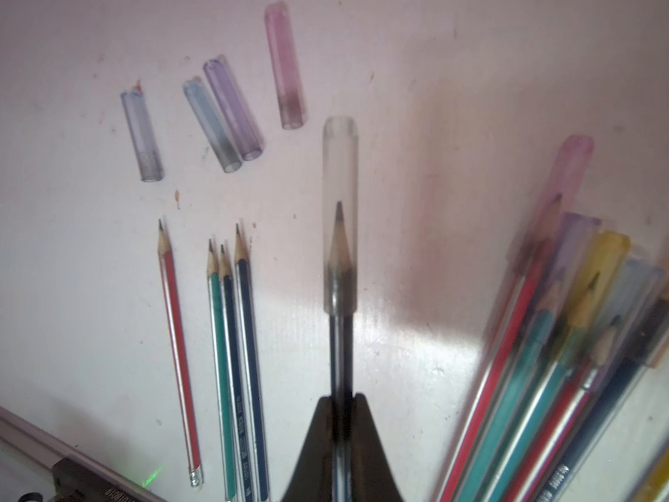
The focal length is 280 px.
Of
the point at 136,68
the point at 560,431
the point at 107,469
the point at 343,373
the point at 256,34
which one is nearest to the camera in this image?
the point at 343,373

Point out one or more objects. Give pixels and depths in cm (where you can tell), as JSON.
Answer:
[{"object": "dark pencil", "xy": [342, 348], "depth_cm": 8.5}, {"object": "clear protective cover", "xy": [339, 208]}]

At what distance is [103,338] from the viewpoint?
230 mm

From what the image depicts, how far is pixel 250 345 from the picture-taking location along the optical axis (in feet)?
0.55

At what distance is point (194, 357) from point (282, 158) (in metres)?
0.14

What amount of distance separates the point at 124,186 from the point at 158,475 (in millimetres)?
215

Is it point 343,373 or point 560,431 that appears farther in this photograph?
point 560,431

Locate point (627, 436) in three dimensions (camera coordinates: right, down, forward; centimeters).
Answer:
(11.5, 6.8, 10.5)

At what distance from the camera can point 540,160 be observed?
0.10 m

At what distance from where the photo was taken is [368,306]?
13.8 cm

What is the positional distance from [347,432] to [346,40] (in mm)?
139

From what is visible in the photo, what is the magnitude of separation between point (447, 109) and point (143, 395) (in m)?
0.27

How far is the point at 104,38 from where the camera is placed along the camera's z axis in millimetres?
175

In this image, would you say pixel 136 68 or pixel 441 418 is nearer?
pixel 441 418

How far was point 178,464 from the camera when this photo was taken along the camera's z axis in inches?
8.74

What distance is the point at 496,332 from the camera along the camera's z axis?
11.7 cm

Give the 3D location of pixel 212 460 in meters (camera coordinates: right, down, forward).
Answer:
(-0.087, 0.140, 0.206)

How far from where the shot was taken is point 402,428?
14.3 cm
